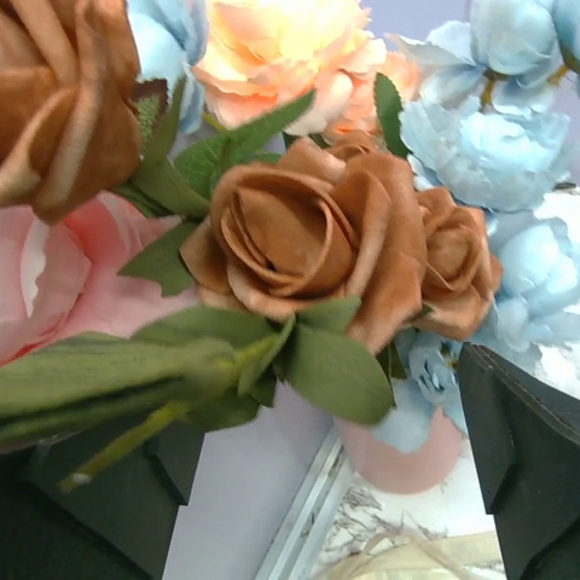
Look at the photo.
By how much, and which way, is the brown rose @ [459, 286] off to the side of the gripper, in cm? Use a full sentence. -> The lateral shift required before the jaws line up with the brown rose @ [459, 286] is 3.9 cm to the right.
Looking at the image, is the salmon-pink tube vase situated on the gripper's left or right? Use a full sentence. -> With the gripper as reference, the salmon-pink tube vase sits to the right.
How far do I need to slide sideways to line up with the beige ribbon, in cm? Use a full sentence. -> The side-to-side move that centers the gripper on the beige ribbon is 6.8 cm to the right.
remaining fingertip advance to the salmon-pink tube vase, in cm? Use a full sentence. -> The remaining forward travel before the fingers are even with the salmon-pink tube vase is 7.4 cm.
